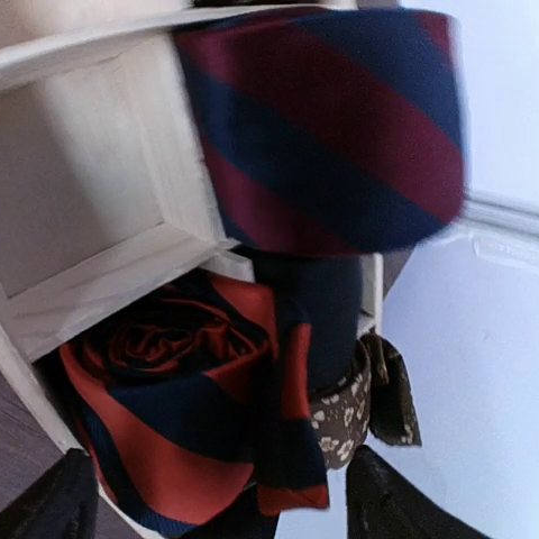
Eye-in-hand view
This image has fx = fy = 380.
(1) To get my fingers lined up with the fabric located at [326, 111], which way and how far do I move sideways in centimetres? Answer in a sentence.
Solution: I'd say 2.5 centimeters right.
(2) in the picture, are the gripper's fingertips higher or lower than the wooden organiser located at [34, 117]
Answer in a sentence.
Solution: In the picture, the gripper's fingertips appear lower than the wooden organiser located at [34, 117].
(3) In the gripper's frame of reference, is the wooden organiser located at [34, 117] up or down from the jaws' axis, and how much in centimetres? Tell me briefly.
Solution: Estimate: 8.8 centimeters up.
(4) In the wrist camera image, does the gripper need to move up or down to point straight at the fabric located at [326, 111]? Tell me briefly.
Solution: Up from the camera's view.
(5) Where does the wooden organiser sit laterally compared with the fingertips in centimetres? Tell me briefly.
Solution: 6.6 centimeters left.
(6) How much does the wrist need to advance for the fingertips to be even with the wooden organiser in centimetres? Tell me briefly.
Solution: About 6.8 centimeters along the axis.
